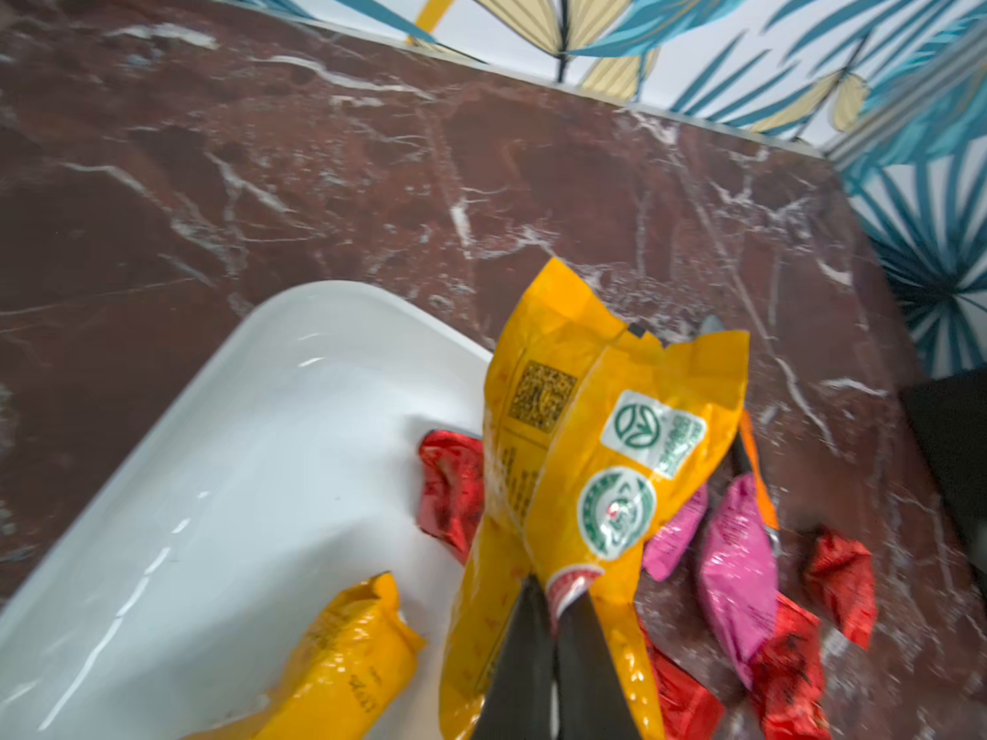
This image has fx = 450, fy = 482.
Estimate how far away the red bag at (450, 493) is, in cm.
26.0
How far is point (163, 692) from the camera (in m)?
0.20
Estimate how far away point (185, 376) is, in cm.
23.9
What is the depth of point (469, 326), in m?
0.33
